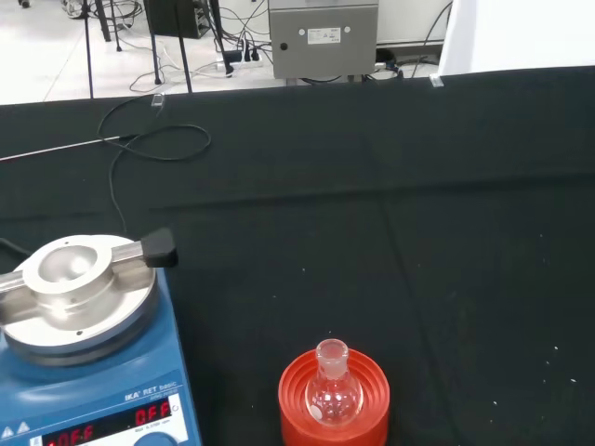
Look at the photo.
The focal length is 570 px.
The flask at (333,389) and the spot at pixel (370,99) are 63 cm apart.
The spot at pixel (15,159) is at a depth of 87 cm.
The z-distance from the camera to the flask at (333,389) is 47 cm.
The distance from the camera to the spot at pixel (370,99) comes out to 99 cm.
